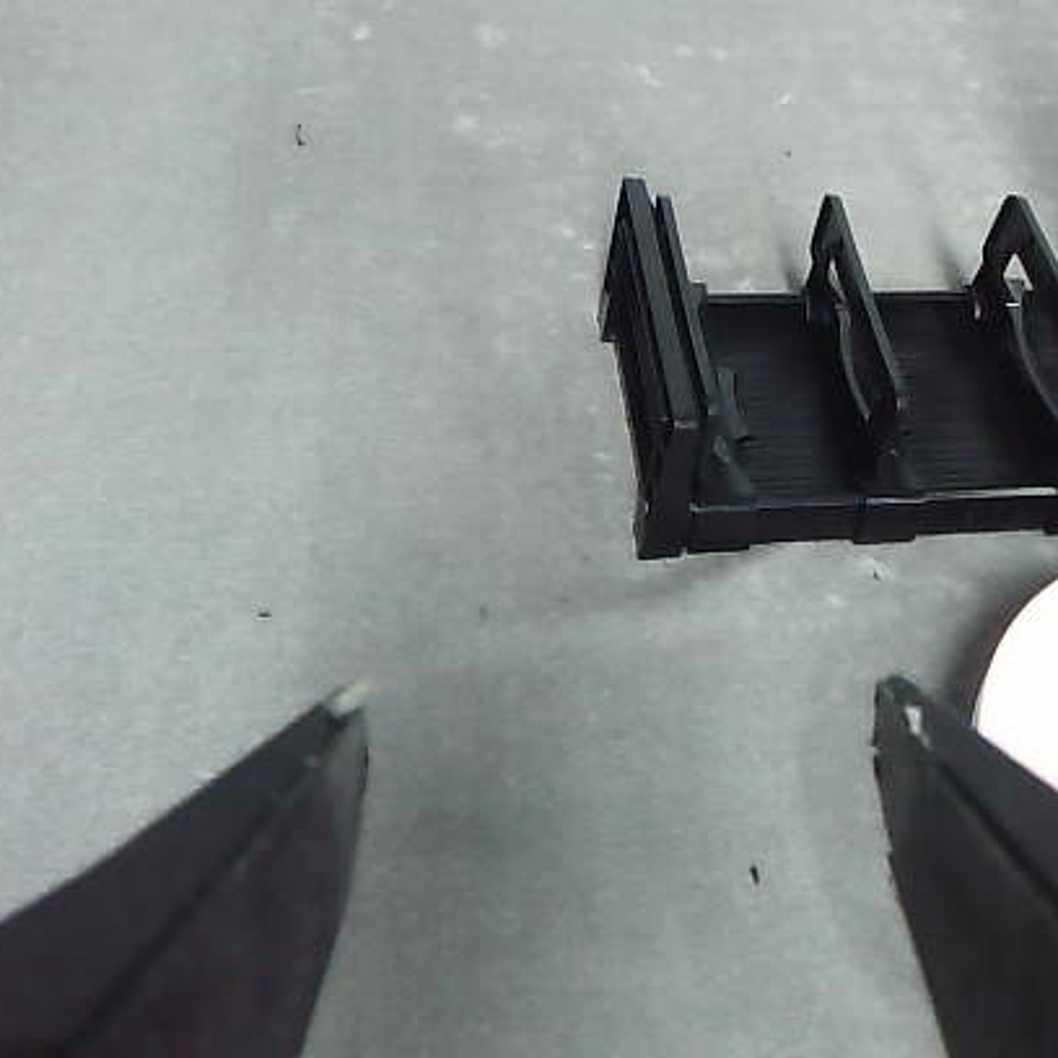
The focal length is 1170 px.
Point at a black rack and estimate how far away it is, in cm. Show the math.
Location: (838, 408)
Endpoints: (1016, 198), (1016, 527)
Apparent size = 527 − 198 = 329 px
True size ≈ 12.8 cm
Distance from the camera = focal length × true size ÷ apparent size = 1170 × 12.8 ÷ 329 = 45.5 cm
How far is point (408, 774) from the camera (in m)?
0.368
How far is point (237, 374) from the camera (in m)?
0.454
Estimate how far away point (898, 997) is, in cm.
34.7
